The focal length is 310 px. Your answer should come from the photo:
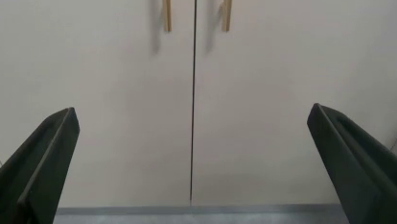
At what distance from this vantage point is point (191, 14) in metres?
0.452

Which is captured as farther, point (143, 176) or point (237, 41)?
point (143, 176)

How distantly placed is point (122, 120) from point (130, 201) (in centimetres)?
25.2

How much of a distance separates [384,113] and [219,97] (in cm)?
30.2

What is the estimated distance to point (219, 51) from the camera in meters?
0.491

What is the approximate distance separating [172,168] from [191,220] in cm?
25.1

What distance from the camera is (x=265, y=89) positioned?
0.542m

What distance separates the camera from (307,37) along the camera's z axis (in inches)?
19.15

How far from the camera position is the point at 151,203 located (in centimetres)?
73.1

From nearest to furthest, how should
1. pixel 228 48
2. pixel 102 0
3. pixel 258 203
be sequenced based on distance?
pixel 102 0, pixel 228 48, pixel 258 203

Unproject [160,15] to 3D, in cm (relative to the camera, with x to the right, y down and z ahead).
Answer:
(-5.4, -13.5, 44.9)

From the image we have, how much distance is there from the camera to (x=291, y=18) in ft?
1.528

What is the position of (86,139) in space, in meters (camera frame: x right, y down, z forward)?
(-0.216, 0.054, 0.589)

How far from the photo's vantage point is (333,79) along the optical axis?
538 millimetres

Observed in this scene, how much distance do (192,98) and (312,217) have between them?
549 mm

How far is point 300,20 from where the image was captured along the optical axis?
1.539 ft

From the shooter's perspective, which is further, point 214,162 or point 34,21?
point 214,162

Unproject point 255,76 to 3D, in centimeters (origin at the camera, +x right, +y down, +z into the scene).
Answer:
(9.1, -5.7, 52.4)

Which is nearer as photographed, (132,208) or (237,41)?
(237,41)

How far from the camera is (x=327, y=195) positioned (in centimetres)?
74.3

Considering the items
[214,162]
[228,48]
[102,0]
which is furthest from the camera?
[214,162]

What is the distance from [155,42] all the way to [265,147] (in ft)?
1.008

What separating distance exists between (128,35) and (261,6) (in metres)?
0.194
